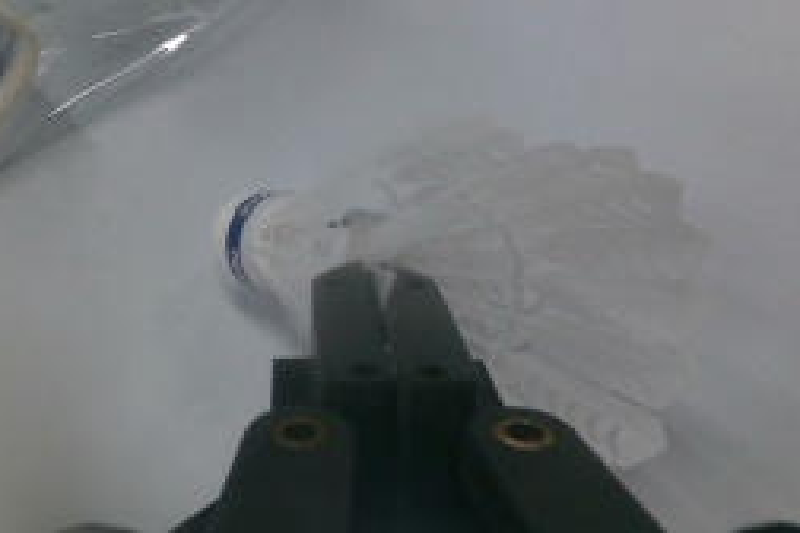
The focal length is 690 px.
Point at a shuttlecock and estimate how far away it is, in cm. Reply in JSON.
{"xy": [547, 239], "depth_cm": 13.2}
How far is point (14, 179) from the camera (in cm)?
26.2
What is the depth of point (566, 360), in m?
0.124
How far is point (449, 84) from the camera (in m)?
0.209
